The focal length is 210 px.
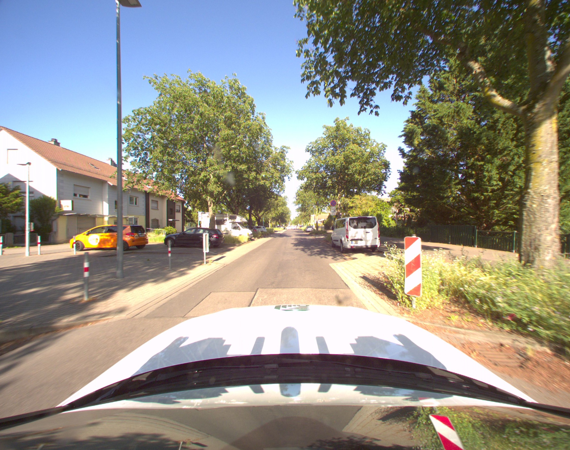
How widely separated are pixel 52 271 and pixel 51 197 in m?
17.7

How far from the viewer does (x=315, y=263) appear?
8.52m

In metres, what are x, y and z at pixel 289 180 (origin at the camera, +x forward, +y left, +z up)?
(18.72, -0.02, 3.71)

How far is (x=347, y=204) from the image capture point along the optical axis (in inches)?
1784

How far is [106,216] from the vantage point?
23.6 metres

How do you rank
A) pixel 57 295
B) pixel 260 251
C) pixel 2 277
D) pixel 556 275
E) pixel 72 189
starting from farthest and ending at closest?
pixel 72 189, pixel 260 251, pixel 2 277, pixel 57 295, pixel 556 275

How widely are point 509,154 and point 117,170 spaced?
49.6 ft

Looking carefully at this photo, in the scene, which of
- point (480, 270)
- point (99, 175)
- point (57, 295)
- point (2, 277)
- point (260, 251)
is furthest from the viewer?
point (99, 175)

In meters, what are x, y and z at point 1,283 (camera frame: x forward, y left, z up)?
(5.71, 7.69, -1.58)

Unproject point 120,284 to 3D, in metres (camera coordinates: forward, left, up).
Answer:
(5.75, 4.55, -1.61)

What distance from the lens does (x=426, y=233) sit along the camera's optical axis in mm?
15670

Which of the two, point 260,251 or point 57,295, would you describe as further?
point 260,251

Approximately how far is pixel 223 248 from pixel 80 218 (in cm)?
1744

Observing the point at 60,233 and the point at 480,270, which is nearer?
the point at 480,270

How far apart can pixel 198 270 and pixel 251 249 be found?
7256 millimetres

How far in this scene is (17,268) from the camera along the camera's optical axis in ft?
25.3

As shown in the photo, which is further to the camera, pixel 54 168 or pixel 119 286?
pixel 54 168

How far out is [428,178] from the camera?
1199 centimetres

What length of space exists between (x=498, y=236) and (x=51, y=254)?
2361cm

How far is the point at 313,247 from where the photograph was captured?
50.1ft

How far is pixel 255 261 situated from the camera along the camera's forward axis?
930cm

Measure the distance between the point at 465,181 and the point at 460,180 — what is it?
1368 mm

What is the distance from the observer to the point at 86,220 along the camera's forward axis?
22.0 m
